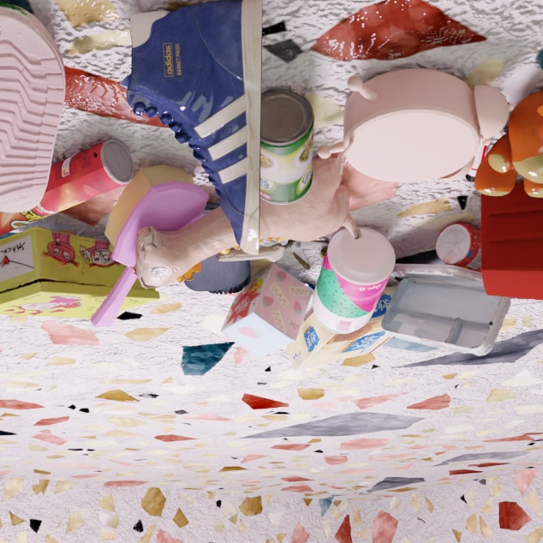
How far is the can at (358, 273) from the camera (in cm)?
106.8
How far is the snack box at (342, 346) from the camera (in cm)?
126.2
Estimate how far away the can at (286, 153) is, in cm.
79.4
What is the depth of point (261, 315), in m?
1.10
